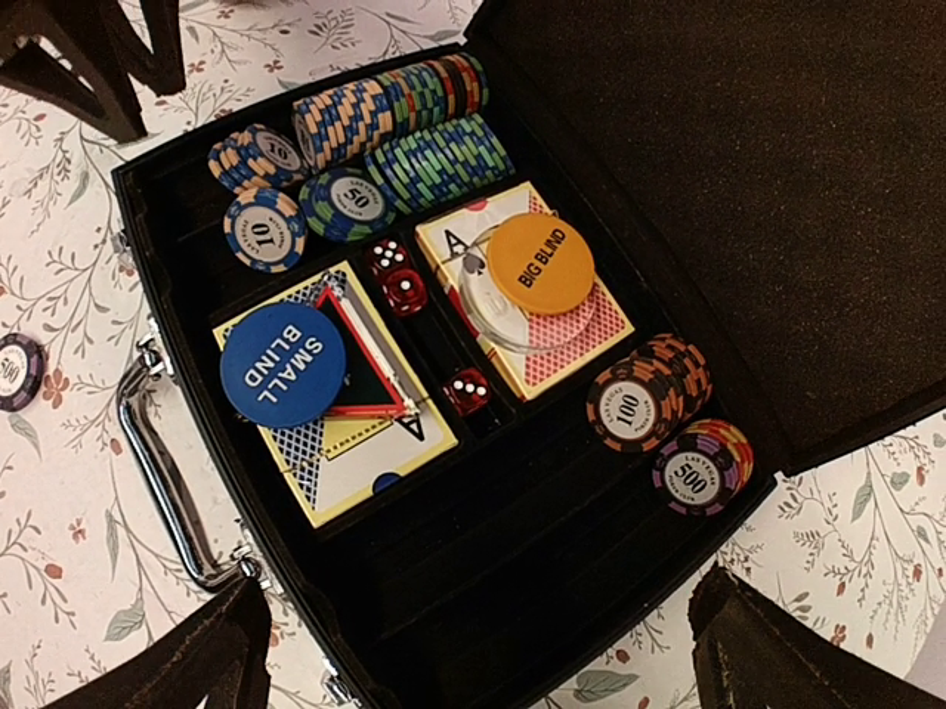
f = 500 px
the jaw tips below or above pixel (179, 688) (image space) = above
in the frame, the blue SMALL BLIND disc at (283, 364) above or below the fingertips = above
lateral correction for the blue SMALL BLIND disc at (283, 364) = left
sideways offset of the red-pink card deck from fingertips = right by 0.04 m
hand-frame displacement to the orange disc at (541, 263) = right by 0.03 m, up by 0.03 m and forward by 0.14 m
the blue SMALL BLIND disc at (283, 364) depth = 0.17 m
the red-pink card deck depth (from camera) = 0.21 m
